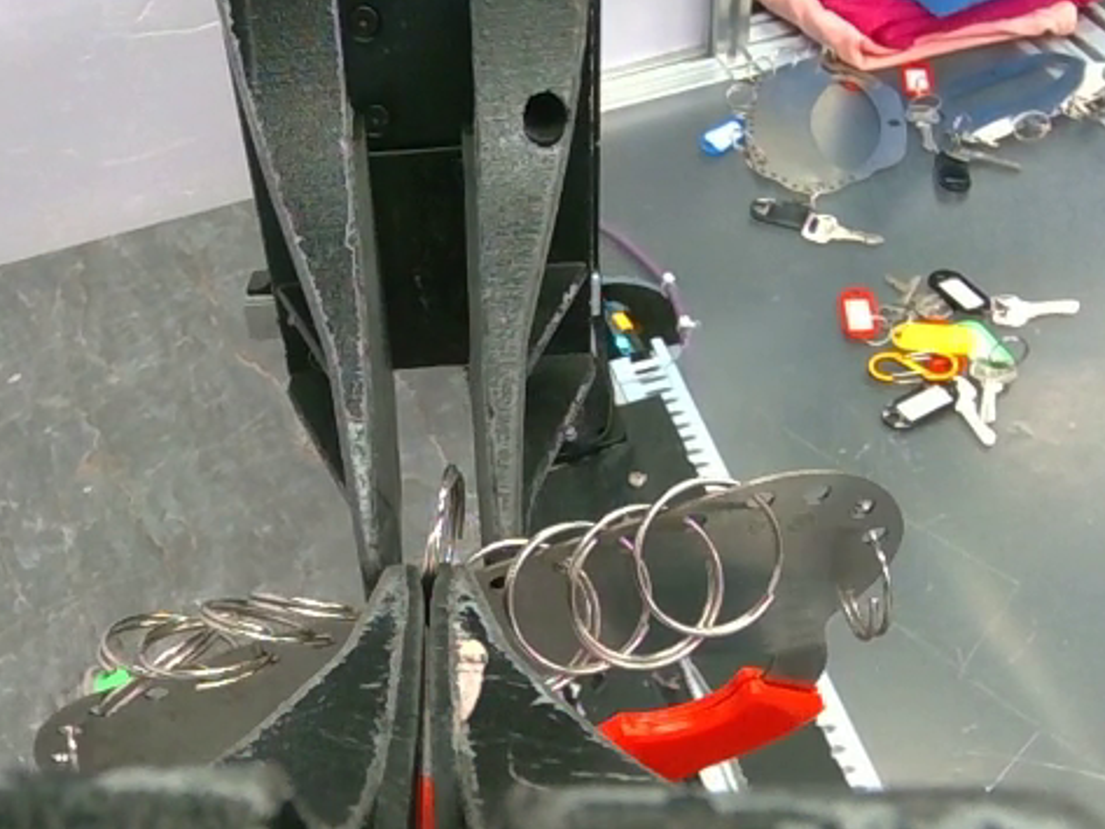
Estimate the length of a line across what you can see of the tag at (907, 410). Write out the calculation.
Real size ≈ 4.7 cm
Opposite edges: (883, 422), (953, 390)
Size in the image = sqrt((953 - 883)^2 + (422 - 390)^2) = 77 px
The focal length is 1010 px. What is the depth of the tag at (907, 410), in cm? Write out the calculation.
Distance = focal length * real size / size in the image = 1010 * 4.7 / 77 = 61.6 cm
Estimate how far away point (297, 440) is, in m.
0.676
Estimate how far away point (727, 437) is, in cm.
61.9
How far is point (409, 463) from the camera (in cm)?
64.6
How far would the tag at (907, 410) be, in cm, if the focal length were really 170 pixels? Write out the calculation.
Distance = focal length * real size / size in the image = 170 * 4.7 / 77 = 10.4 cm
